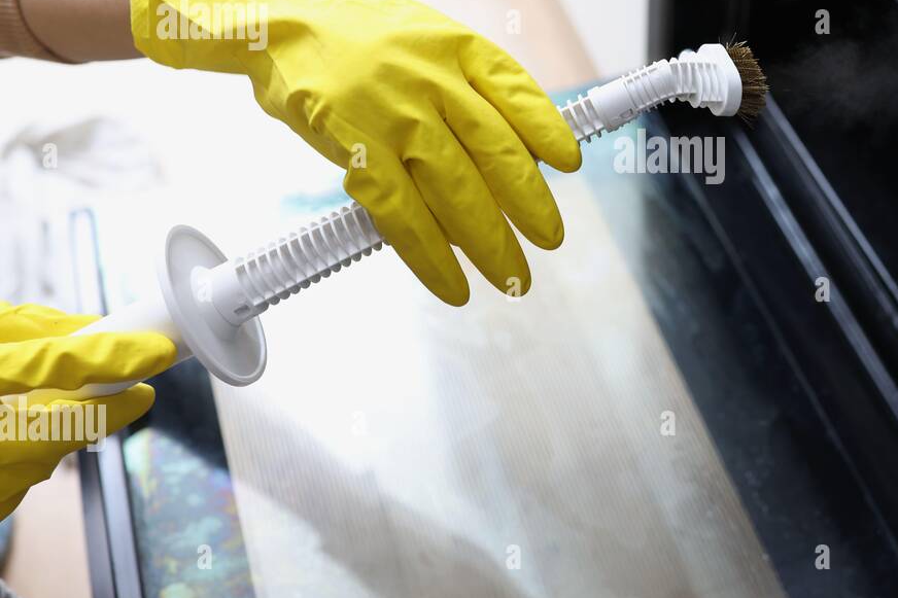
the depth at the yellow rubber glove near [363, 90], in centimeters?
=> About 68.8 centimeters.
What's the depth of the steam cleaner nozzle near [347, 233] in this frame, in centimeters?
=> About 68.0 centimeters.
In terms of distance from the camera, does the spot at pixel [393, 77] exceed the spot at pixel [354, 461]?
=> No.
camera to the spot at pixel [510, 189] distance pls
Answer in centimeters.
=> About 70.1 centimeters.
